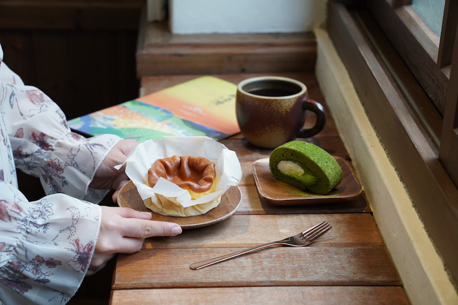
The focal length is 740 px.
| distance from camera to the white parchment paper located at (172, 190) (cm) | 79.2 |
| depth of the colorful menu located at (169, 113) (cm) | 107.6 |
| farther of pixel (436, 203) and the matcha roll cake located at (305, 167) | matcha roll cake located at (305, 167) |
